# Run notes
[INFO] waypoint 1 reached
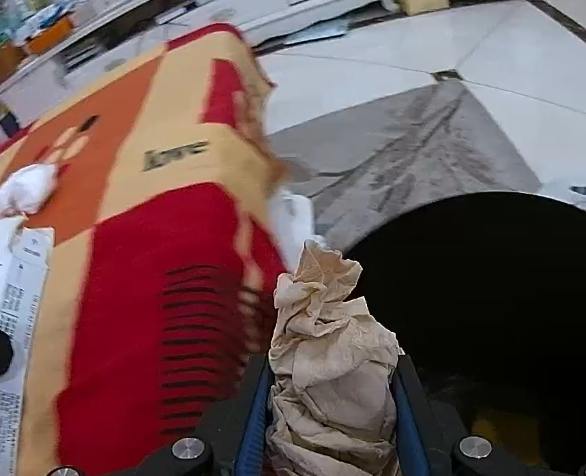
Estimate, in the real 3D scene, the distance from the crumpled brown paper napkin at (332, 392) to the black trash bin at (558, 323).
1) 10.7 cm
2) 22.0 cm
2
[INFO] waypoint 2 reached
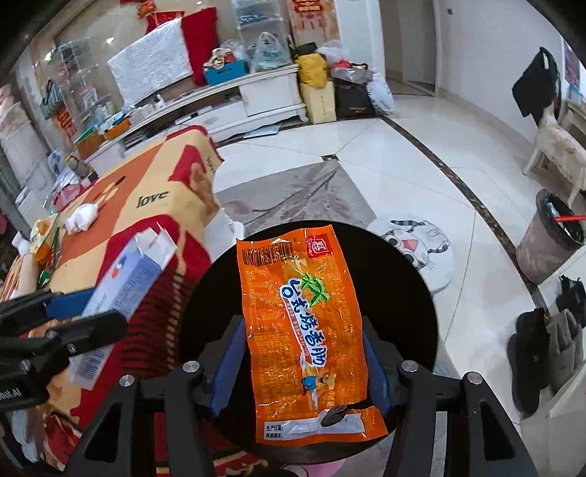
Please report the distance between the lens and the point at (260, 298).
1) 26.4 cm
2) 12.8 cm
2
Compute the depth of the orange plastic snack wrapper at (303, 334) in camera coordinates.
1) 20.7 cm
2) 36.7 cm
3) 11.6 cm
3
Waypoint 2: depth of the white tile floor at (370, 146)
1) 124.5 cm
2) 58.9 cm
1
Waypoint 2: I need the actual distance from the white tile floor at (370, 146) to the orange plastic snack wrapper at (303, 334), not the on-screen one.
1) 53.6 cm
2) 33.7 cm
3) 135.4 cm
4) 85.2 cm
3
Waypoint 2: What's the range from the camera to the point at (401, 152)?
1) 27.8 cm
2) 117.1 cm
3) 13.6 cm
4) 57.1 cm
2
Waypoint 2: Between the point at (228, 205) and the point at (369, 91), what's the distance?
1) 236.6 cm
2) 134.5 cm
2
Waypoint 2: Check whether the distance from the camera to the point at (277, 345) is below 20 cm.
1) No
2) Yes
2
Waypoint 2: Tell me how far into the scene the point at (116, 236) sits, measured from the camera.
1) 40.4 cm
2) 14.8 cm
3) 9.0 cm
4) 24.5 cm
4
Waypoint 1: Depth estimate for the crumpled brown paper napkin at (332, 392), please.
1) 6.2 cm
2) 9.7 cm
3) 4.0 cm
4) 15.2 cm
2
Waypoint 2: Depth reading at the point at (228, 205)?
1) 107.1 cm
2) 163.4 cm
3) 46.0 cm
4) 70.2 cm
1
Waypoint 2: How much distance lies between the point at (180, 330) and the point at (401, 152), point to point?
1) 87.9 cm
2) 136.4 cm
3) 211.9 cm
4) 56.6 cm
2
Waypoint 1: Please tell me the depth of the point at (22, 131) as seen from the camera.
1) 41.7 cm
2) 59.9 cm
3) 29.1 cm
2
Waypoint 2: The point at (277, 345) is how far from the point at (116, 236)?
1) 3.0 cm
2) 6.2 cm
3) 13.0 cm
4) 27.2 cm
4
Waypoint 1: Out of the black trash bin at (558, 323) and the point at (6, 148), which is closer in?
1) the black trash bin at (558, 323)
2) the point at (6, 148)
1
